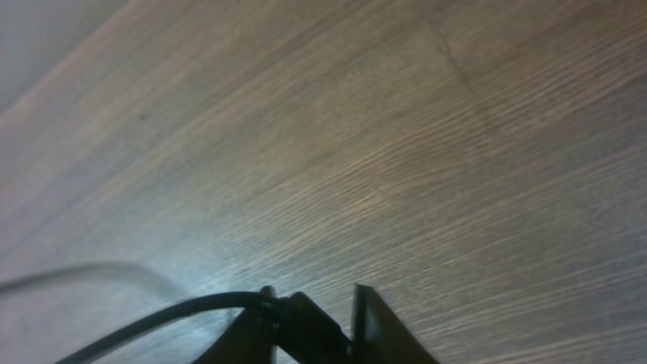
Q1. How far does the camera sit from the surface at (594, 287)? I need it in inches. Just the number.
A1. 5.8

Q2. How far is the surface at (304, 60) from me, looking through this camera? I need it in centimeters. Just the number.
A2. 25.6

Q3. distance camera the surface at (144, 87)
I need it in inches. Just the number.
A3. 13.1

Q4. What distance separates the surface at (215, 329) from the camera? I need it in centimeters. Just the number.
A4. 22.2

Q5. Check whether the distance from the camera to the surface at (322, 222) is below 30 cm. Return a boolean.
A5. True

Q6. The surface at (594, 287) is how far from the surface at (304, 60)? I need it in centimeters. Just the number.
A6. 22.6

